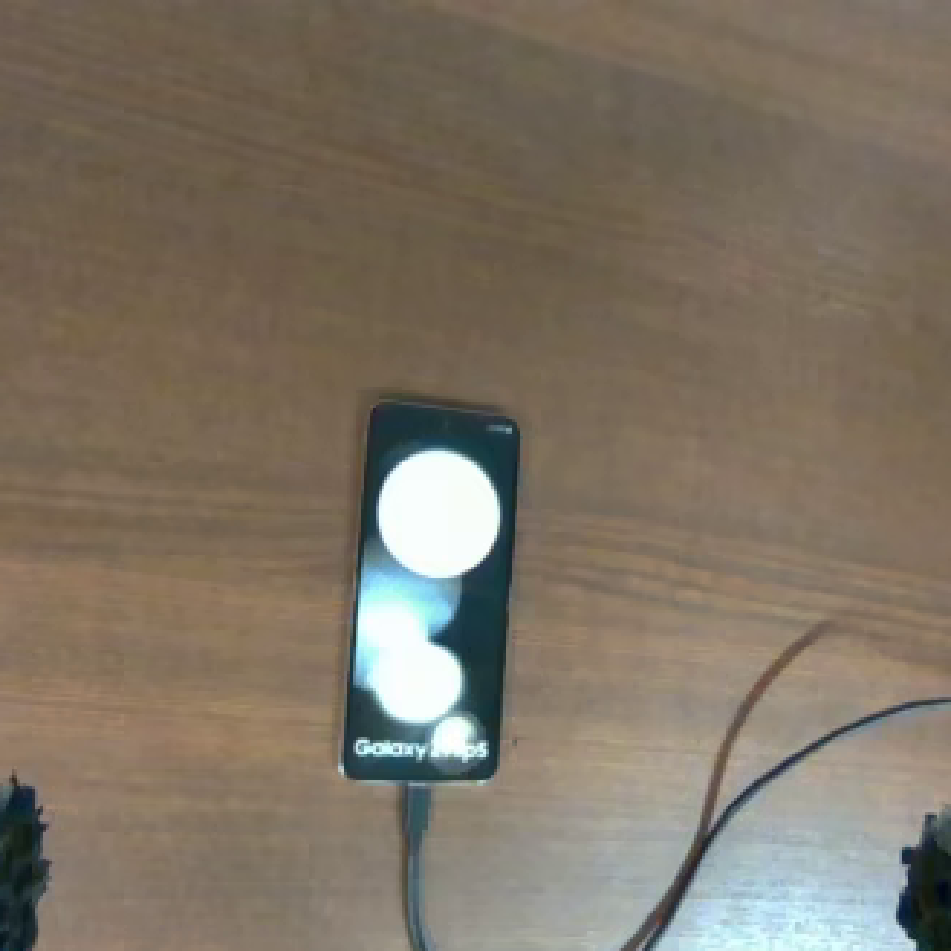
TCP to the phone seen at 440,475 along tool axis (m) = 0.315
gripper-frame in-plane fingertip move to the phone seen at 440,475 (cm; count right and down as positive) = [-2.5, 9.4]
